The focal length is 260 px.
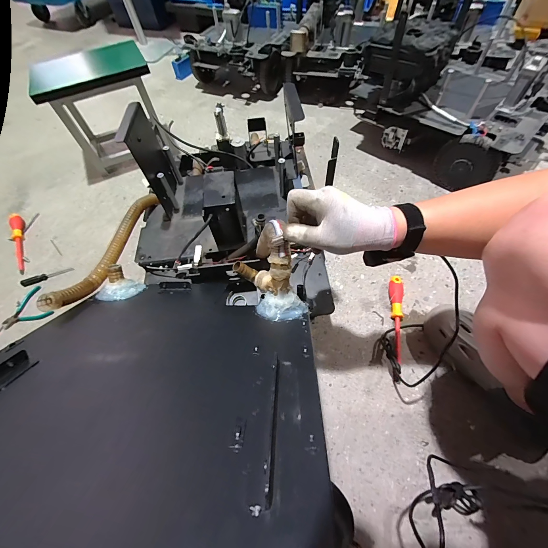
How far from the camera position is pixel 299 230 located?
0.34 m

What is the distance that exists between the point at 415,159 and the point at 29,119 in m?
1.65

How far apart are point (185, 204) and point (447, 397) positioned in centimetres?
73.1

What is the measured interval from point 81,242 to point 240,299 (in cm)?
60.9

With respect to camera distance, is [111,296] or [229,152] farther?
[229,152]

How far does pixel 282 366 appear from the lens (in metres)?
0.29

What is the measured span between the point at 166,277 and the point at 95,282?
129mm

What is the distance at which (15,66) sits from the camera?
151.4cm

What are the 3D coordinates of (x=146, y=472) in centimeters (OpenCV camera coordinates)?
(-9.6, 14.8, 19.7)

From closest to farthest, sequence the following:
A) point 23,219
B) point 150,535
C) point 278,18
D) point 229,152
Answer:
1. point 150,535
2. point 229,152
3. point 23,219
4. point 278,18

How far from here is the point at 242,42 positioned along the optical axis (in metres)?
1.09

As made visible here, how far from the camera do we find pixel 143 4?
145.0 centimetres

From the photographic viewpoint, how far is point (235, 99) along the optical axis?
3.950ft

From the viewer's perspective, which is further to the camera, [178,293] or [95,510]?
[178,293]

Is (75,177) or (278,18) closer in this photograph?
(75,177)

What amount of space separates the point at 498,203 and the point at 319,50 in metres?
1.06

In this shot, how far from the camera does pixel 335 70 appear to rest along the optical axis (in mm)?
1029

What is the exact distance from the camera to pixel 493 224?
31.6 centimetres

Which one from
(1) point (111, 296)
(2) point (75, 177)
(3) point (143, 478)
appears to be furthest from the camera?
(2) point (75, 177)

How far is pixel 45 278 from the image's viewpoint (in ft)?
2.52

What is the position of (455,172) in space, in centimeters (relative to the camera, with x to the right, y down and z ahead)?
(55.2, -30.8, 80.3)

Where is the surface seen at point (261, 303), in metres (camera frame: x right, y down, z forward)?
(-0.019, 0.046, 0.415)

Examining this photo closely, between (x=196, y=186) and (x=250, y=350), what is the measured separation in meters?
0.52
